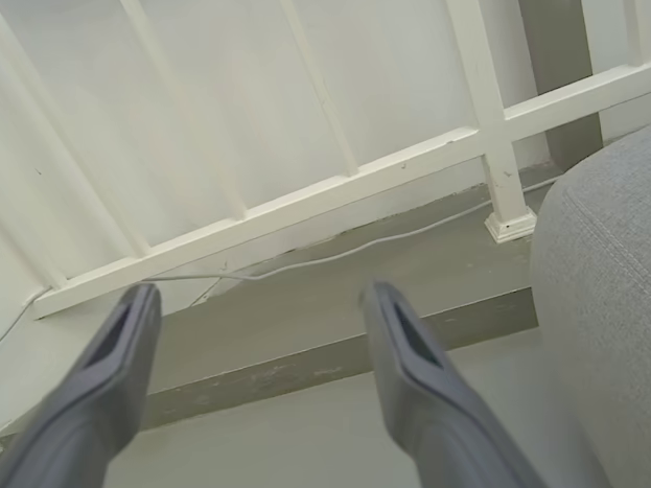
Prompt: distance camera point (264, 193)
Response: Roughly 41.7 inches.

Prompt: I want to know how far point (484, 144) is from the camera.
Response: 31.0 inches from the camera.

Prompt: Depth of point (51, 319) from the viewer?
Response: It's roughly 36.8 inches from the lens.

Prompt: Along the optical axis, what's the offset from point (87, 370) to point (93, 282)?
Response: Something like 31.5 inches.

Prompt: What's the camera's distance to point (643, 433)?
Response: Close to 13.0 inches.

Prompt: What is the depth value of point (646, 237)?
Response: Estimated at 14.4 inches.

Prompt: Distance from point (87, 370) to point (93, 282)?
Response: Just about 35.0 inches.

Prompt: Tell me the distance between point (643, 433) and point (646, 237).
Response: Estimated: 4.9 inches.

